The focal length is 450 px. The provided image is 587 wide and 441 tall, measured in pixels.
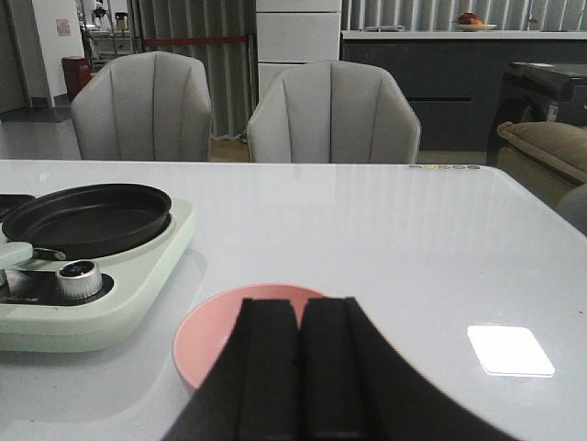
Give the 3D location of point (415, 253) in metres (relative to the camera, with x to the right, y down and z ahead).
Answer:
(0.160, 0.055, 0.578)

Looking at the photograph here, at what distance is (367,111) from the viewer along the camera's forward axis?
1300mm

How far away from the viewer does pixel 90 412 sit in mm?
340

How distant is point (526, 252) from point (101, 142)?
4.718 ft

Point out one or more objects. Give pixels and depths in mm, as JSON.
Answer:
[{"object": "pink bowl", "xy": [206, 335], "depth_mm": 358}]

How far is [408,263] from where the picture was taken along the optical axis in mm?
553

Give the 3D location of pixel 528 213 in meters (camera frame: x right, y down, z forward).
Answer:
(0.365, 0.006, 0.699)

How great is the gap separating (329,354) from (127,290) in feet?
1.076

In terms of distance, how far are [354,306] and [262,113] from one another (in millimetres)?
1199

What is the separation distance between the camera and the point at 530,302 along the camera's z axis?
47.5 centimetres

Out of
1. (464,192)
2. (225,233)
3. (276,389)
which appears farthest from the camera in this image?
(464,192)

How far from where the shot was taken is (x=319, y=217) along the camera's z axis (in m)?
0.686

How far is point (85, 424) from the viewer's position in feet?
1.081

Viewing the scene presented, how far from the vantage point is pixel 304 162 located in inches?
52.45

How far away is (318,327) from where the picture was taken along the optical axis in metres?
0.102

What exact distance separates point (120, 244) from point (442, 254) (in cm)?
38.1

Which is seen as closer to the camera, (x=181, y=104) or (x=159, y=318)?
(x=159, y=318)

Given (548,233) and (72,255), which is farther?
(548,233)
